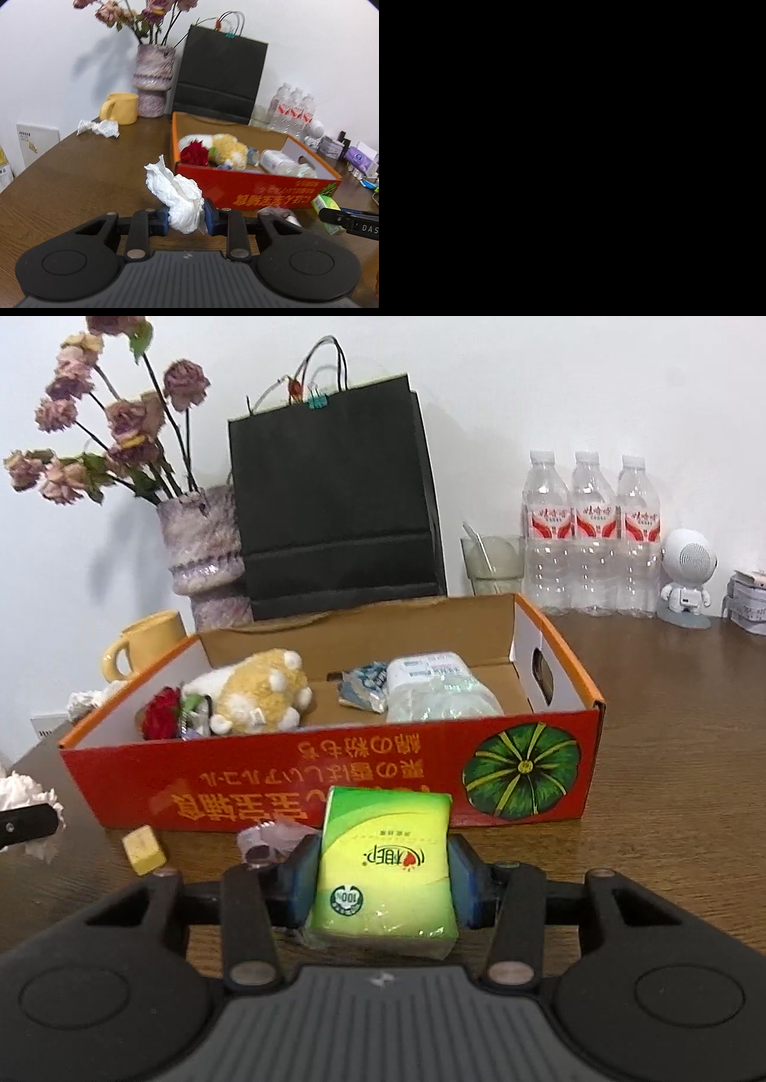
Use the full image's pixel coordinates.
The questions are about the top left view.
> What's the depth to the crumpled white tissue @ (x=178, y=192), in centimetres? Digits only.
13.0
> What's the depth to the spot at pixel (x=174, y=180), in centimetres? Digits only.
13.7
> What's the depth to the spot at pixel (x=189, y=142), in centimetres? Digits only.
33.6
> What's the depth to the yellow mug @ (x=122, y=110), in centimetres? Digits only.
45.8
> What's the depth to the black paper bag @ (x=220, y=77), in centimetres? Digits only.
50.6
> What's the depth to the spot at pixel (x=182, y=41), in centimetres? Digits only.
54.2
